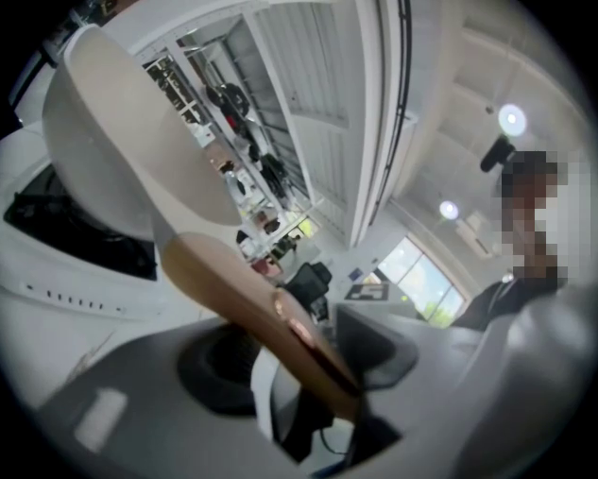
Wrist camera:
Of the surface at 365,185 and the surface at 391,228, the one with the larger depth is the surface at 391,228.
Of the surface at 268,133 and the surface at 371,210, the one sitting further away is the surface at 371,210.
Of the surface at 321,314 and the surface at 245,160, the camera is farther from the surface at 321,314.
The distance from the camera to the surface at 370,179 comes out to 2.03 m.
